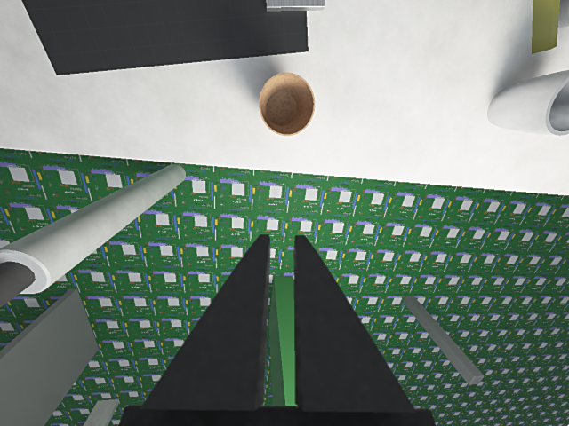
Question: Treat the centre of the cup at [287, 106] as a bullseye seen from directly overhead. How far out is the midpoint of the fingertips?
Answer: 81 mm

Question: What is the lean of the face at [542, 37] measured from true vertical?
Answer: 0°

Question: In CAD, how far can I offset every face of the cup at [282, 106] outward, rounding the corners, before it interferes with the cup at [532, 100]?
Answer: 289 mm

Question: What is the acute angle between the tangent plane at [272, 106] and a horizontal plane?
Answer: 0°

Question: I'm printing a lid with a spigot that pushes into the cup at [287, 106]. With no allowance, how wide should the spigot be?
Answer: 61 mm

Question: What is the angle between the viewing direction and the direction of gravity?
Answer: 24°

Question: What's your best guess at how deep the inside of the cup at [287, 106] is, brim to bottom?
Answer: 68 mm

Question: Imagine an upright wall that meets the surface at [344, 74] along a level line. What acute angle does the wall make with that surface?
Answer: 90°

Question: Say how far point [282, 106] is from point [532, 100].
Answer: 327 mm

